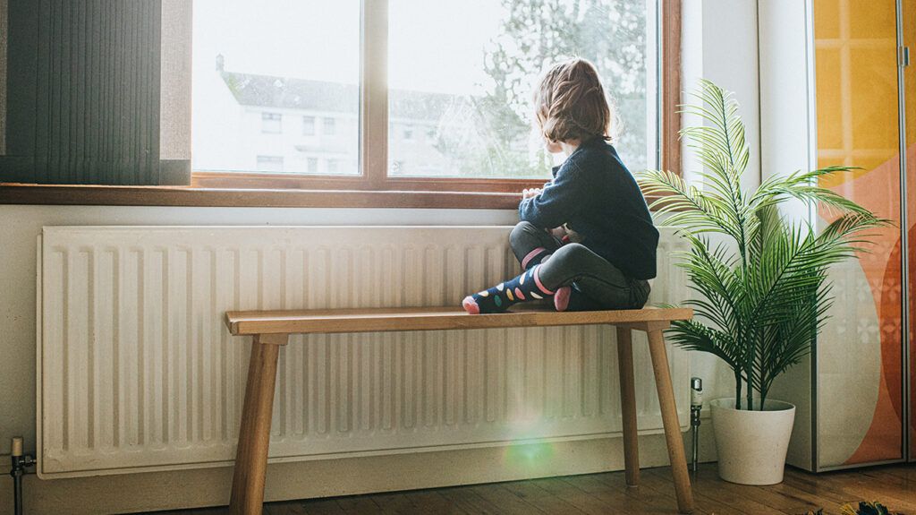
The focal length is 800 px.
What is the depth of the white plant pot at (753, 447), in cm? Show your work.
Edge pixels: (767, 400), (767, 486)
True span ≈ 26.4 cm
Span in pixels = 486 − 400 = 86 px
Depth = focal length × true span ÷ span in pixels = 800 × 26.4 ÷ 86 = 245.6 cm
